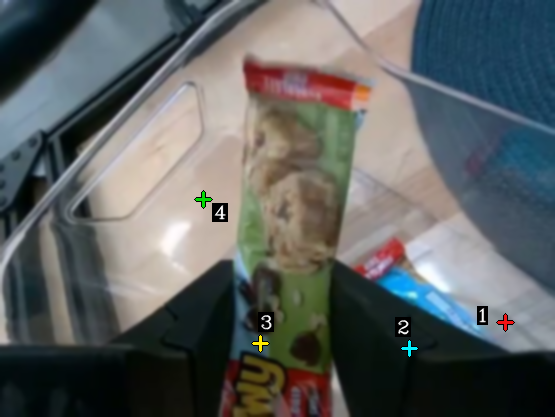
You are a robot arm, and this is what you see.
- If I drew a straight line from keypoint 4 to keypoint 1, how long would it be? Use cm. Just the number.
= 17.4
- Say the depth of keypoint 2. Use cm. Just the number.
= 6.1
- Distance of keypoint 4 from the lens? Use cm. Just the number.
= 24.6
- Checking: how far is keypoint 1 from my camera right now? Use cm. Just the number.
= 16.3
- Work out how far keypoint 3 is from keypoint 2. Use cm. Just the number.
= 3.5
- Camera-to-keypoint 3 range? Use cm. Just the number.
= 8.4
